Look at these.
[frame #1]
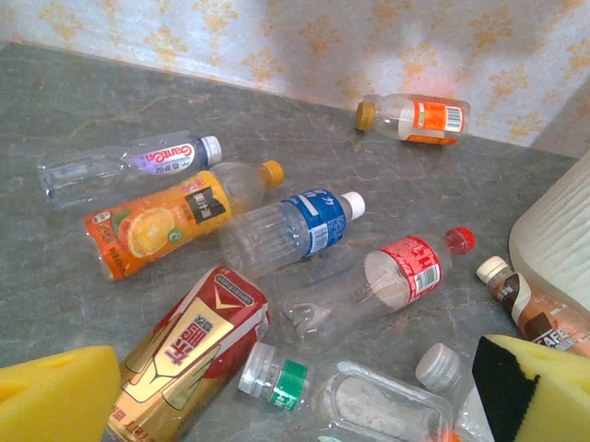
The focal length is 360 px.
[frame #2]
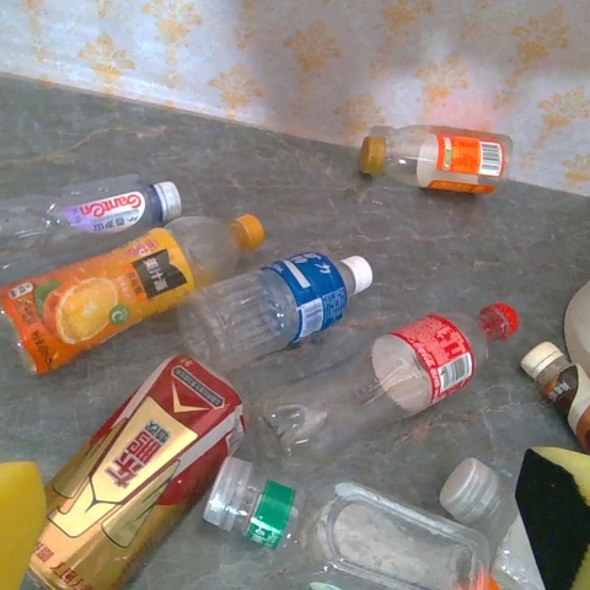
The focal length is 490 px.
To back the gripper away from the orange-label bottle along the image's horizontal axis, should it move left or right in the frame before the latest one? right
